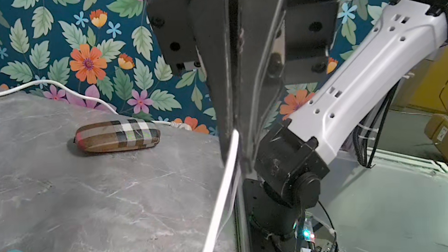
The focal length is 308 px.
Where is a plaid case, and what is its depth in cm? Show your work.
Position in the image: (118, 136)
Endpoints: (73, 140), (159, 131)
Size in the image = √((159 − 73)² + (140 − 131)²) = 86 px
Physical size ≈ 16.2 cm
Distance = focal length × physical size ÷ size in the image = 308 × 16.2 ÷ 86 = 58.0 cm
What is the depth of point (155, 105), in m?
0.76
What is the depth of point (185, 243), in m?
0.43
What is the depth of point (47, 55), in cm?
72.1
